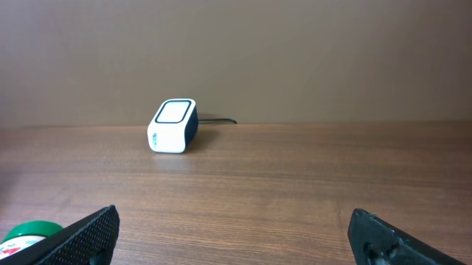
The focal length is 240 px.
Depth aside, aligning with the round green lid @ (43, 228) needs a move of 8.6 inches to the left and 5.6 inches down.
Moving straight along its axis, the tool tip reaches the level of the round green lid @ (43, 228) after 5.0 inches.
